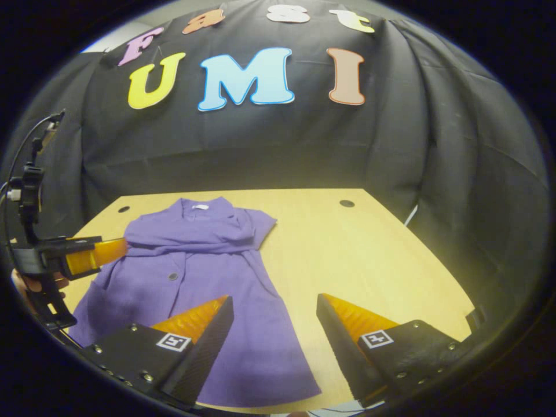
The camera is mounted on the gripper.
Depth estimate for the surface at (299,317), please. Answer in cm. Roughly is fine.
24
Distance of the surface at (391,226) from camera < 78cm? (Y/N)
Y.
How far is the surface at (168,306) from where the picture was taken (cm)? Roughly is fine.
23
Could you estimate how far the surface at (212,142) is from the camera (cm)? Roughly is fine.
62
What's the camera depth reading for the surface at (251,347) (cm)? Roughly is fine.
18
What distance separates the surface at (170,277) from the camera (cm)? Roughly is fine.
29
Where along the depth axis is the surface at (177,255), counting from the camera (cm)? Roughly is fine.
34
